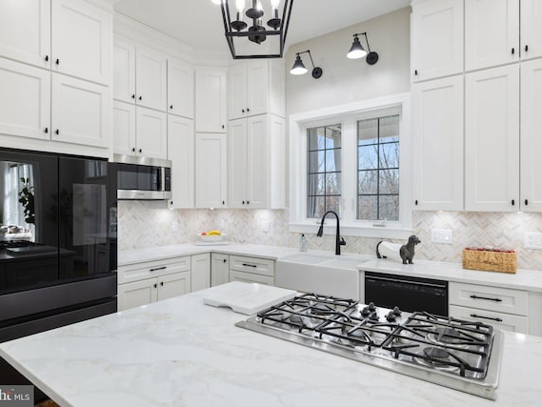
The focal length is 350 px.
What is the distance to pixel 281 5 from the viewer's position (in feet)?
9.96

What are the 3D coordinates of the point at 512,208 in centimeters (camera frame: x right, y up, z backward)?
(167, -3, -241)

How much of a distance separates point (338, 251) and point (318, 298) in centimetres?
186

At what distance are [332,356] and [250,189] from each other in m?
2.90

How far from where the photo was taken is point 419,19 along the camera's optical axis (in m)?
2.77

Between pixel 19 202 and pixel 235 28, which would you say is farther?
pixel 19 202

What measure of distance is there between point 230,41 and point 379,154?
92.3 inches

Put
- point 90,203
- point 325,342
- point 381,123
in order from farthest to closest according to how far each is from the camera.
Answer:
point 381,123 > point 90,203 > point 325,342

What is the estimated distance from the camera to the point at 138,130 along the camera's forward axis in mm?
3425

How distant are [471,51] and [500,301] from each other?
5.78ft

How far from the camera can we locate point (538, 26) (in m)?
2.33

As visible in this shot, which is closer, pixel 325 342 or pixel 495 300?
pixel 325 342

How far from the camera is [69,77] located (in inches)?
103

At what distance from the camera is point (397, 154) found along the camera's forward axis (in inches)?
130

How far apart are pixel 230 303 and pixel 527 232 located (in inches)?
93.2

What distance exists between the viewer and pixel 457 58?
2.61m

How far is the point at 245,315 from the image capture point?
4.83 feet

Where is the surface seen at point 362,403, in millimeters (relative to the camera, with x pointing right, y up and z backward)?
(216, -473, -828)

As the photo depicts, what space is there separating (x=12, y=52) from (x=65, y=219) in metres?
1.15

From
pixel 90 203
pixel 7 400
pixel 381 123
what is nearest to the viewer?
pixel 7 400

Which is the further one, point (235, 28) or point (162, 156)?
point (162, 156)

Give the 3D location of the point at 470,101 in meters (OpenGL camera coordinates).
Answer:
(1.46, 0.75, -2.56)

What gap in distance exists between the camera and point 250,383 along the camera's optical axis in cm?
92
